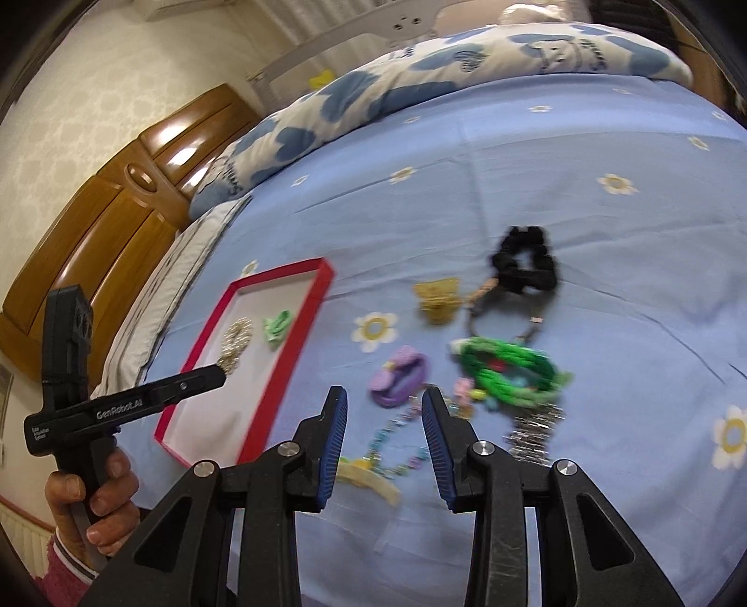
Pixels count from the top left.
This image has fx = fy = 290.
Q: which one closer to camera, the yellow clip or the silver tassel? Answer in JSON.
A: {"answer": "silver tassel"}
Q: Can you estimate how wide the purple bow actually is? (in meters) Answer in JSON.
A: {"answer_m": 0.034}
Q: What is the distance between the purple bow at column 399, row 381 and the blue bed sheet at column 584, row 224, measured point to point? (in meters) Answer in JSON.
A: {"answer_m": 0.238}
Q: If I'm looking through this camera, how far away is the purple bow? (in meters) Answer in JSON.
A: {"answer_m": 0.222}
